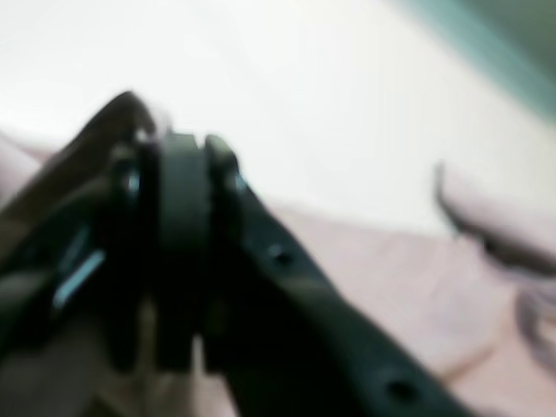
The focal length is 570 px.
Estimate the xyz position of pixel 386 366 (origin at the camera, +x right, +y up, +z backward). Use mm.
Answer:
(12, -18, -69)

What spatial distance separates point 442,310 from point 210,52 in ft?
0.834

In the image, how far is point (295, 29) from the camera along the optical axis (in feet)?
1.651

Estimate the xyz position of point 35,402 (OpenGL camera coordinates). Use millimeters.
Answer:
(-32, -26, -70)

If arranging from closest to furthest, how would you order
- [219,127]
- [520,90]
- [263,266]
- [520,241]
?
[263,266]
[219,127]
[520,241]
[520,90]

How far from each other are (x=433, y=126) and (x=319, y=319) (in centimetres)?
51.8

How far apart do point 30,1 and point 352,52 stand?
29.8cm

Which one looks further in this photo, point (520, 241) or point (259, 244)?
point (520, 241)

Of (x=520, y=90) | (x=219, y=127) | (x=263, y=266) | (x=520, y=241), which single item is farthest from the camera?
(x=520, y=90)

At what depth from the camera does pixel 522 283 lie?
52.5cm

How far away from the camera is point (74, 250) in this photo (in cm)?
8.2

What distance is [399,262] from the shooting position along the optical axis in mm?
442

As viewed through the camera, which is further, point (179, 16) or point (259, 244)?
point (179, 16)

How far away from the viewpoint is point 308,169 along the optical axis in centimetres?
42.7

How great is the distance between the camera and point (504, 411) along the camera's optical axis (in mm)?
427

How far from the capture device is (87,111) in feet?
1.074

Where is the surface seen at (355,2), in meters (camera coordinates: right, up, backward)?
(0.073, 0.206, -0.591)

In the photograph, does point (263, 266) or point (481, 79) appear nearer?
point (263, 266)

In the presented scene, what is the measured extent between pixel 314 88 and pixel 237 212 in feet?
1.300

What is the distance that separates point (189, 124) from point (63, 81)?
0.087 m

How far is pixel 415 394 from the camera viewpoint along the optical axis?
2.62 inches

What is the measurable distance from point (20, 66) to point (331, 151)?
0.240 meters

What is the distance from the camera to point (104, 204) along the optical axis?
92 millimetres
